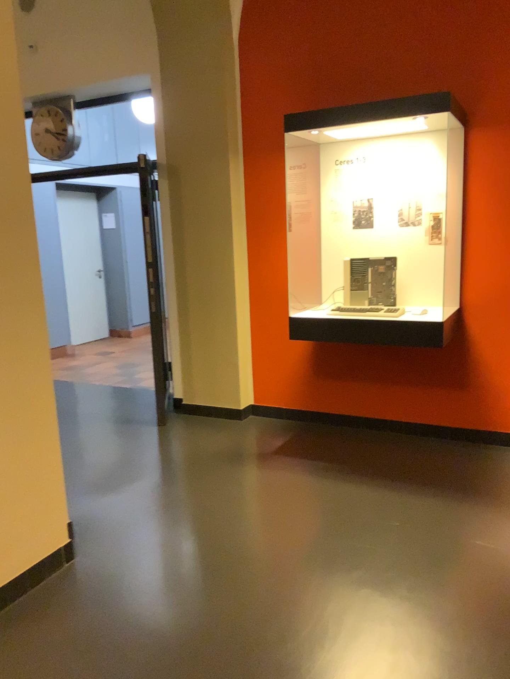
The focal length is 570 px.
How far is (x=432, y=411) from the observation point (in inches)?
150

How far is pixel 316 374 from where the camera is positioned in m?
4.16

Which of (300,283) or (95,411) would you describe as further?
(95,411)

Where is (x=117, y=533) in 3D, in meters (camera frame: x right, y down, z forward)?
(-0.66, 0.97, 2.73)

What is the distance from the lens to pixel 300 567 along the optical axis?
2.39 meters

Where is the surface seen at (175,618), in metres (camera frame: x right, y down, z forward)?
(-0.29, 1.07, 2.11)

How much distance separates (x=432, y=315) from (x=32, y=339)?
215 centimetres

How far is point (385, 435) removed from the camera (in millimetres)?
3854

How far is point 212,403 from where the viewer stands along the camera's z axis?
14.6ft

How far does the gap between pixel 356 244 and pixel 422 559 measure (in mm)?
2109

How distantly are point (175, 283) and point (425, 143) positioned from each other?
207 cm

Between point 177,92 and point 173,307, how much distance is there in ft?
5.23

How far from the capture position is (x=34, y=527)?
2.35m

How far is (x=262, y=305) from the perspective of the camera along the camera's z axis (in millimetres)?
4266

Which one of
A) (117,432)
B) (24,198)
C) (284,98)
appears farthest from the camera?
(117,432)

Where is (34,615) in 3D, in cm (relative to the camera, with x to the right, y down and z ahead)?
(-83, 108, 215)

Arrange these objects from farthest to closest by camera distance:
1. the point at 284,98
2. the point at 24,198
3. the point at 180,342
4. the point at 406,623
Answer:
the point at 180,342
the point at 284,98
the point at 24,198
the point at 406,623

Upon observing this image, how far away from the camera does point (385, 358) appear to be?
390 cm

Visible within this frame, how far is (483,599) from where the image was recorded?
2.15 m

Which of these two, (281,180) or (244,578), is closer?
(244,578)

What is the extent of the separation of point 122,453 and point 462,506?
2121mm

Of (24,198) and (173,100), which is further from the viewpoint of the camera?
(173,100)

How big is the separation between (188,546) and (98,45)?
12.4 ft
